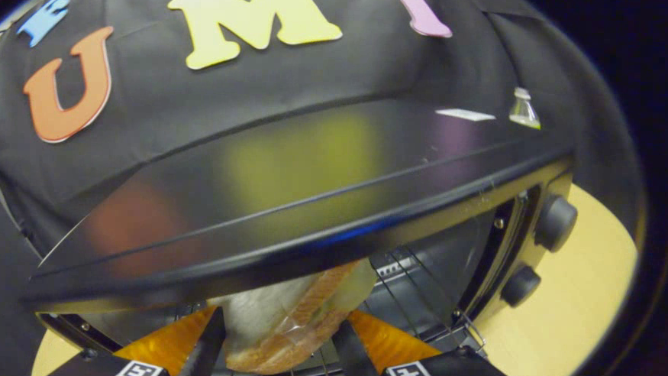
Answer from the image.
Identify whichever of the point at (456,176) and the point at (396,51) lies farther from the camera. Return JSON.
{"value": "point at (396,51)"}

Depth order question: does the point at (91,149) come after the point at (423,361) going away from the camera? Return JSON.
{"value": true}

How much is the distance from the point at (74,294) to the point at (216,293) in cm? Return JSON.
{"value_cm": 6.4}

